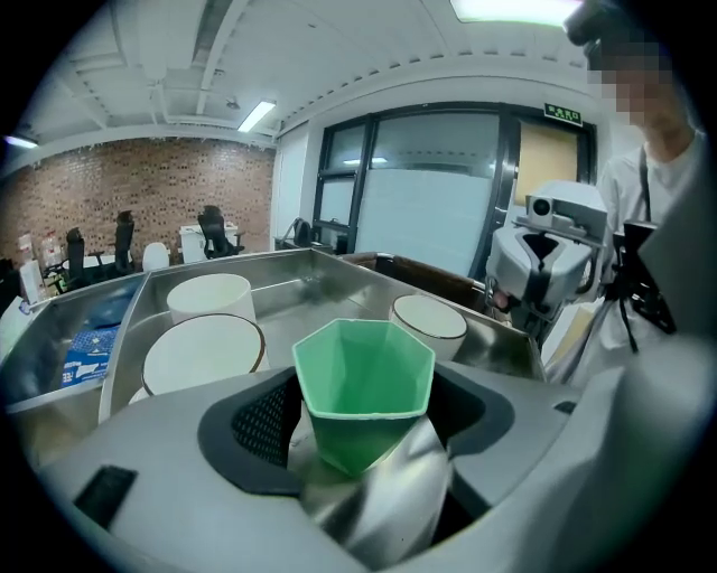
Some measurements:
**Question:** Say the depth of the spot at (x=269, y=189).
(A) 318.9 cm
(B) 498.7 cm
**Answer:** (A)

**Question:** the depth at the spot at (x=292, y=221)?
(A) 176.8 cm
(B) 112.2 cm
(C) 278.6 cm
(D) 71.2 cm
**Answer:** (C)

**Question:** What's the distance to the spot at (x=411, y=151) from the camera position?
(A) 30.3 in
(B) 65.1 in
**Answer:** (B)

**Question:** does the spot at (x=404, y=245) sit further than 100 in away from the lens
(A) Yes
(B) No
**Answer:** (B)

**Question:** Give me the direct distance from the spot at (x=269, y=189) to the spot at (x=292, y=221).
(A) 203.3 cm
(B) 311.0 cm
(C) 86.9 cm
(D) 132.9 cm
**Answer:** (D)

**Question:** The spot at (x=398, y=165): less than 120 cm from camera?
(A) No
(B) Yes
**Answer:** (A)

